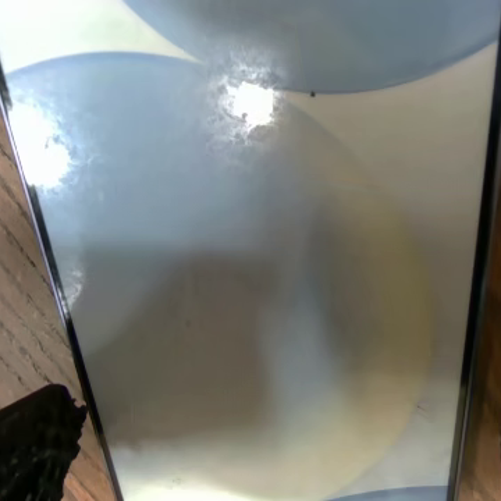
[request] If the end effector wanted to touch the phone at pixel (256, 138), how should it shift along each of its own axes, in cm? Round it. Count right and up and forward as positive.
[reply] (-1, +6, +0)
